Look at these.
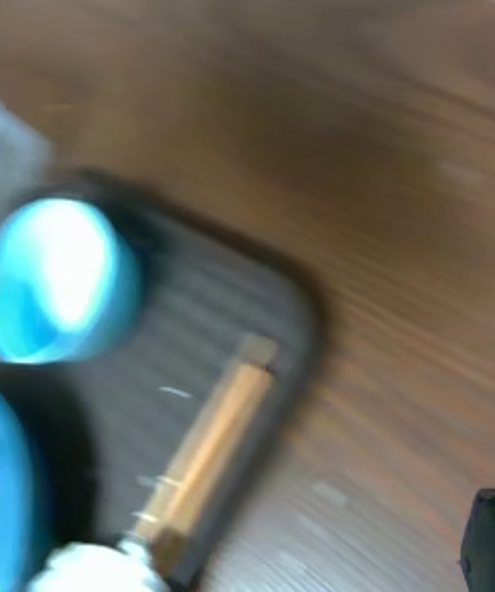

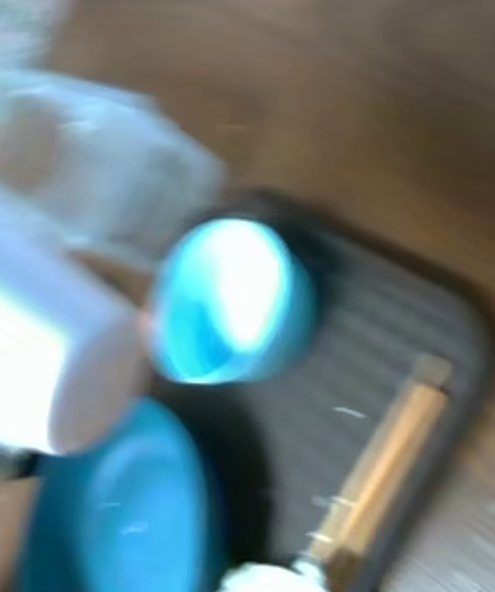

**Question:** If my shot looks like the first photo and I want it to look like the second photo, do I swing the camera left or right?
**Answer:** left

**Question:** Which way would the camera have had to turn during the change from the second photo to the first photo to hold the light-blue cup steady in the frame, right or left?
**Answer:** left

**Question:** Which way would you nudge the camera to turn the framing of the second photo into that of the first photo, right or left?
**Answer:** right

